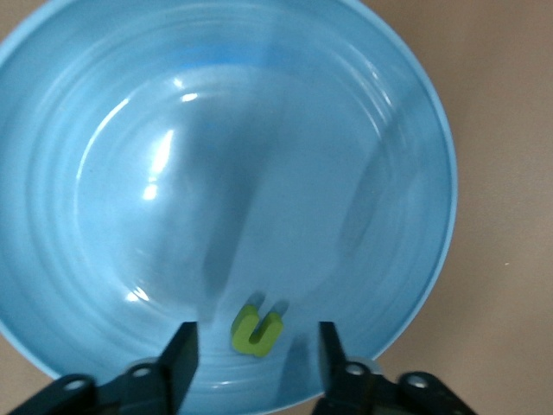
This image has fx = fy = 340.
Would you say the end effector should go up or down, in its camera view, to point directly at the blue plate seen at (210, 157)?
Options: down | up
up
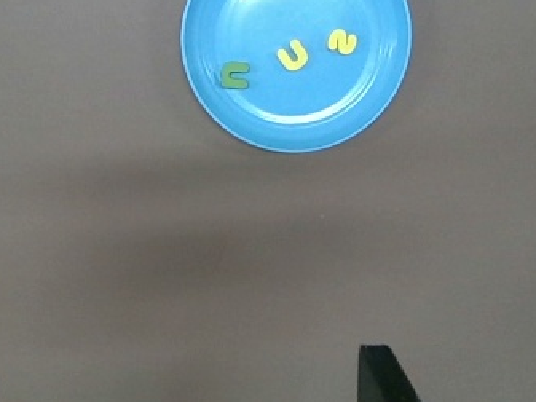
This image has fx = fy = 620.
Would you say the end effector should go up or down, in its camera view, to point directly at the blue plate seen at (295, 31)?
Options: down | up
up
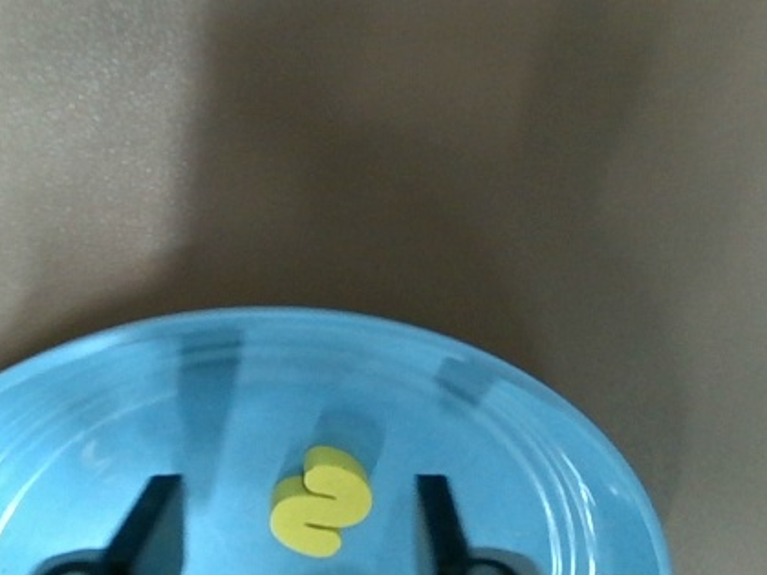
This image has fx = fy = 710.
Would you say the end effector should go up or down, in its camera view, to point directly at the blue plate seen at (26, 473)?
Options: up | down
up
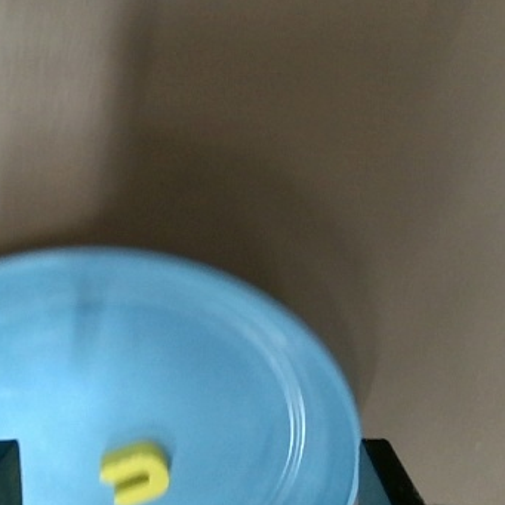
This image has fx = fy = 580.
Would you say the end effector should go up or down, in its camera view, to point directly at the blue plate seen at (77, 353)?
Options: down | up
up
